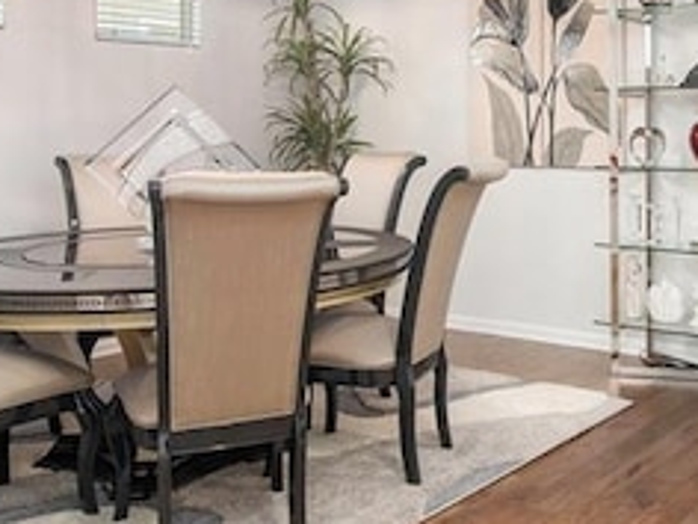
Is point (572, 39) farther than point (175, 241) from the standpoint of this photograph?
Yes

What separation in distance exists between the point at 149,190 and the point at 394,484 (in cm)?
139

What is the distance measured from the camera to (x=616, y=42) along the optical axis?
4880mm

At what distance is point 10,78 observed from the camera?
196 inches

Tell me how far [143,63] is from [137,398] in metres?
3.00

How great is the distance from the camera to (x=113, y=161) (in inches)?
170

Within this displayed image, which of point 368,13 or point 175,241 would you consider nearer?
point 175,241

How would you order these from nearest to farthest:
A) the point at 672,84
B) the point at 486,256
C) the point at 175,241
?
the point at 175,241
the point at 672,84
the point at 486,256

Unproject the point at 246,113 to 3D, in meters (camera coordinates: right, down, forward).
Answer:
(-0.58, -0.89, 6.00)

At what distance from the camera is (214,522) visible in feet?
10.3

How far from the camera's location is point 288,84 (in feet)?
20.2

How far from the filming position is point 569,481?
10.9 feet

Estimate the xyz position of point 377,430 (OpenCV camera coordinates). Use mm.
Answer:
(127, 637, 3919)

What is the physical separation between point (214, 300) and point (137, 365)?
1116 mm

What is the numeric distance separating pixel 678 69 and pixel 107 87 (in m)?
2.94

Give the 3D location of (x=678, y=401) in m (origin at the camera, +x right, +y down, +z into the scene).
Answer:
(1.42, 0.60, 4.15)

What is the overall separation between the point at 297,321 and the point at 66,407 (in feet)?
2.72

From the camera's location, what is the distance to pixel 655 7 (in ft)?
15.0

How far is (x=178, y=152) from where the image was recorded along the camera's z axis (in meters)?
3.90

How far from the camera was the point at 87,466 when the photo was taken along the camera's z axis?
129 inches

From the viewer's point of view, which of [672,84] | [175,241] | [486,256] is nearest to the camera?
[175,241]

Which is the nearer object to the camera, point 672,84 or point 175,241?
point 175,241

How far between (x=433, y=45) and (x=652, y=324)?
83.6 inches
